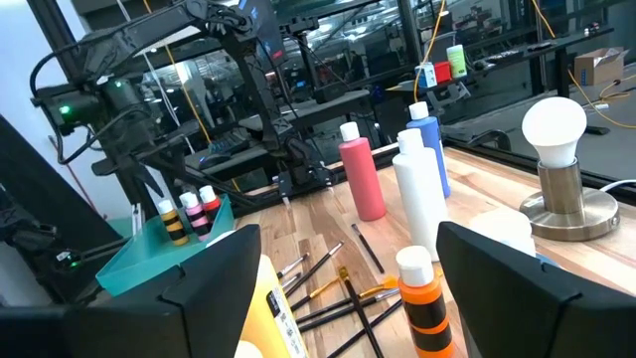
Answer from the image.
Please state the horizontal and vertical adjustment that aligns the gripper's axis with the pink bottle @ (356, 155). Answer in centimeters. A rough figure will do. Right 4 cm, down 9 cm
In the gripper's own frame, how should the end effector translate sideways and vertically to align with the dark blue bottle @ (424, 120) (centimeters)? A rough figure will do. Right 15 cm, down 4 cm
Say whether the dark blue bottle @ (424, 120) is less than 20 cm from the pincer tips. No
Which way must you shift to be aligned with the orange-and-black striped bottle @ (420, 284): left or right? Right
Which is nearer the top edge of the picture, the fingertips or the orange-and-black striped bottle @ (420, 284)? The fingertips
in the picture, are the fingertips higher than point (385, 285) Yes
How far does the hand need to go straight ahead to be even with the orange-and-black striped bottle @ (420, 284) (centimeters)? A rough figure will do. Around 11 cm
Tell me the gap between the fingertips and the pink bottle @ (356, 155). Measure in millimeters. Around 411 mm
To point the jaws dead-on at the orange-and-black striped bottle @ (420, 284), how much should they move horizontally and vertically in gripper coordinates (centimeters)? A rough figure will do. Right 6 cm, down 11 cm
